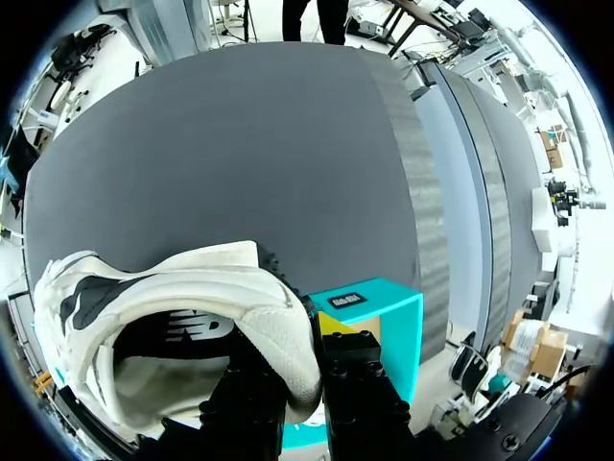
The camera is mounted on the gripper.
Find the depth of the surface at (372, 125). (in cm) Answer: 40.8 cm, roughly.
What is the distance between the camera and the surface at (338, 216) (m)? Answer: Looks like 0.391 m.
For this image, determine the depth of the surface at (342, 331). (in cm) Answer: 9.0 cm, roughly.
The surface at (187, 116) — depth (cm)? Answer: That's 33.2 cm.
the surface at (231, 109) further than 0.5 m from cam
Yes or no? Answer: No
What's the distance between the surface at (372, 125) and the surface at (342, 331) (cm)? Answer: ~46.3 cm
